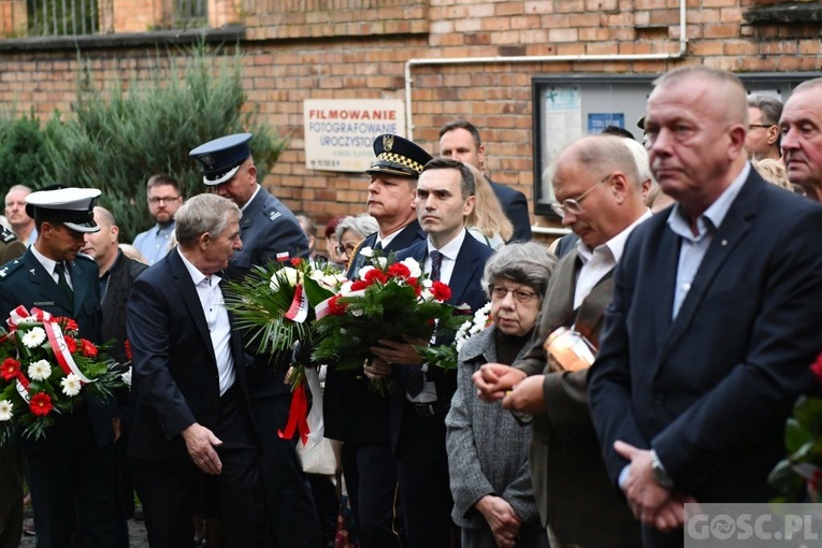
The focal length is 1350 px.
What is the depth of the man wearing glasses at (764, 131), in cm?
666.8
